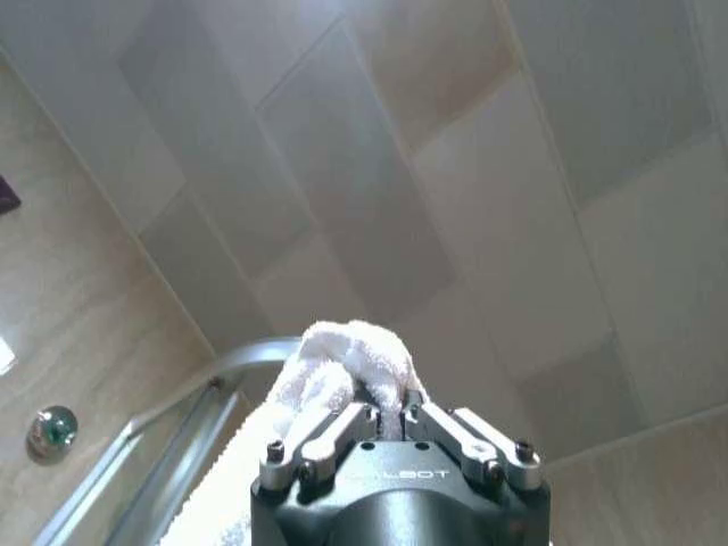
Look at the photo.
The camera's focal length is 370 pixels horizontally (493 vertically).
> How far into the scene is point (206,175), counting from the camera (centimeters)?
Around 104.0 centimeters.
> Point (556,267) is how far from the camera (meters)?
Around 0.893 meters.
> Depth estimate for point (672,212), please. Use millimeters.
Around 800 millimeters.
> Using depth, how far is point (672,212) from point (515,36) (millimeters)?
Around 451 millimeters.
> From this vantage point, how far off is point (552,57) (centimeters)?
Around 74.6 centimeters.
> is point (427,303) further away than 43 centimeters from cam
Yes.
